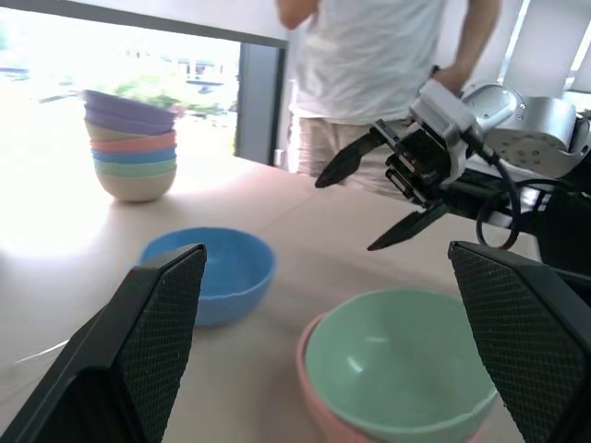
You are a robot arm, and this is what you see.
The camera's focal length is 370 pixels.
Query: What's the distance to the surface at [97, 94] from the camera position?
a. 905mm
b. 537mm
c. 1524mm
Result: b. 537mm
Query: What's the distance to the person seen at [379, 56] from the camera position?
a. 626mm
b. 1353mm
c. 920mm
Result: c. 920mm
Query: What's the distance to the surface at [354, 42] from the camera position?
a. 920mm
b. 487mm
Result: a. 920mm
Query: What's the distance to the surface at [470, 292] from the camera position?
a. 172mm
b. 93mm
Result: b. 93mm
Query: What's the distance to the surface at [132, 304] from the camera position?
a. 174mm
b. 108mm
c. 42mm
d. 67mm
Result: d. 67mm
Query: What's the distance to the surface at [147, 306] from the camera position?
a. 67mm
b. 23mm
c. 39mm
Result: a. 67mm
